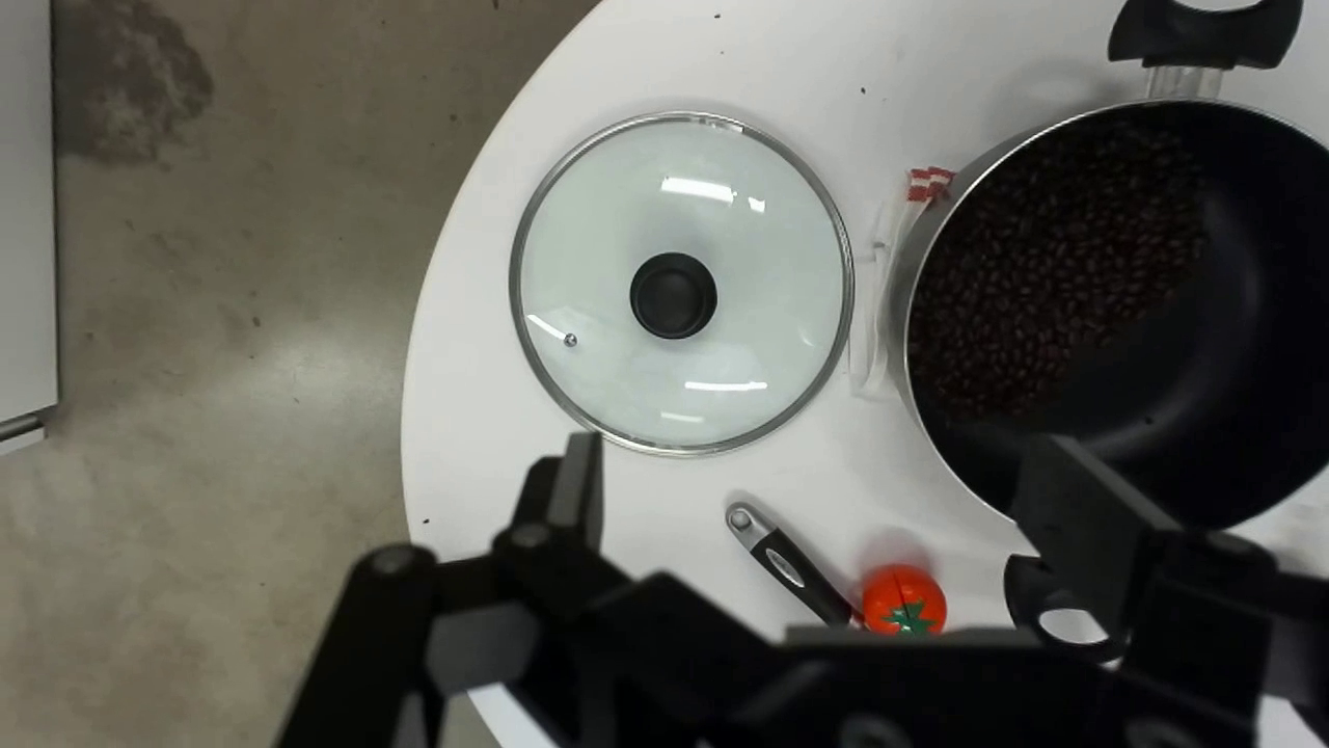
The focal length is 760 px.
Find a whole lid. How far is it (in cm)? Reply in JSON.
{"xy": [748, 322], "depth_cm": 55.2}
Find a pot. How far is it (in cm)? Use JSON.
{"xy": [1184, 405], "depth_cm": 48.9}
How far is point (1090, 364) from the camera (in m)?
0.506
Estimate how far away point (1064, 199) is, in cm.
48.4
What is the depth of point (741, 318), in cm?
55.2
